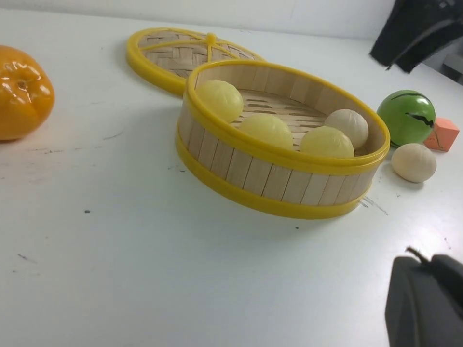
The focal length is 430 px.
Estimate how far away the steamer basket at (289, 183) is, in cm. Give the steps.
True size ≈ 19.9 cm
Edges: (182, 108), (375, 172)
Size in the image = sqrt((375 - 182)^2 + (172 - 108)^2) = 203 px
Distance from the camera = focal length * true size / size in the image = 430 * 19.9 / 203 = 42.2 cm
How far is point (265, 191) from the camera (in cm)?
39.3
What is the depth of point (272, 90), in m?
0.559
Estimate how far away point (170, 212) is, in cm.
36.6
